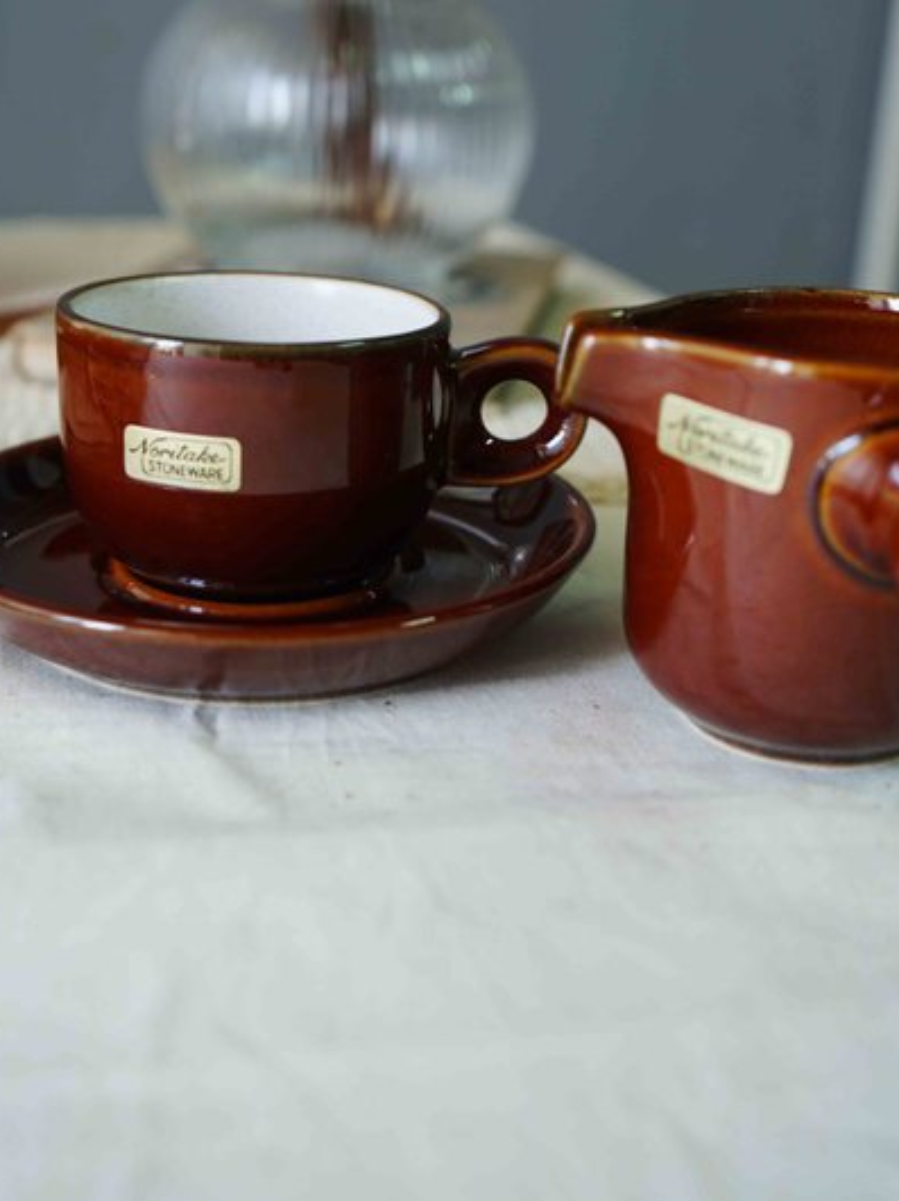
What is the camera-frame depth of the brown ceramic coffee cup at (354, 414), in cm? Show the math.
Edge pixels: (59, 428), (586, 428)
Real size across the line of sight ≈ 13.7 cm
Size in the image = 586 − 59 = 527 px
Focal length ≈ 1490 px
Depth = focal length × real size / size in the image = 1490 × 13.7 / 527 = 38.7 cm
